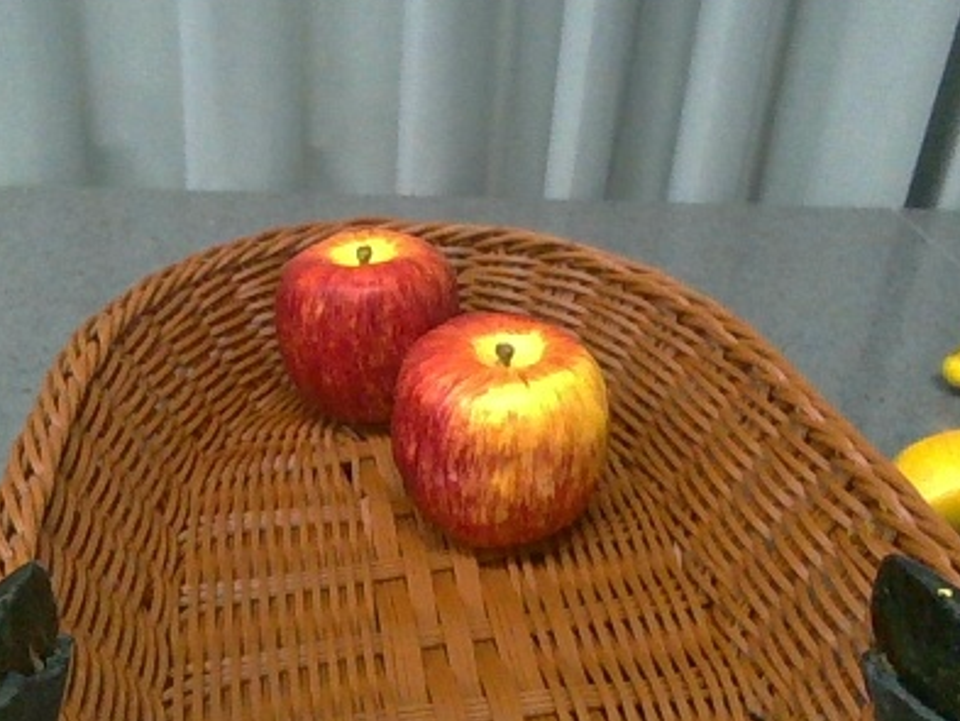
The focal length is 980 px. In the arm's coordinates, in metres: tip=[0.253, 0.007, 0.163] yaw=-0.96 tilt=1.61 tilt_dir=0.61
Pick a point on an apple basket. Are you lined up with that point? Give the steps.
Apple basket: pixel (313, 697)
Where the gripper would land if lowered straight down: below the picture
Offset right in the picture ≈ -0.017 m
Offset up in the picture ≈ 0.114 m
Picture right, in the arm's axes = (cos(yaw), sin(yaw)) = (cos(-0.96), sin(-0.96)) = (0.574, -0.819)
Picture up, in the arm's axes = (-sin(yaw), cos(yaw)) = (0.819, 0.574)
Move = offset right × picture right + offset up × picture up = -0.017 × (0.574, -0.819) + 0.114 × (0.819, 0.574) = (0.084, 0.079) m
New position = tip + move = (0.253, 0.007) + (0.084, 0.079) = (0.337, 0.086) m
Length of the move = √(0.084² + 0.079²) = 0.115 m
Lined up (within 0.02 m)? 0.115 ≥ 0.02, so no
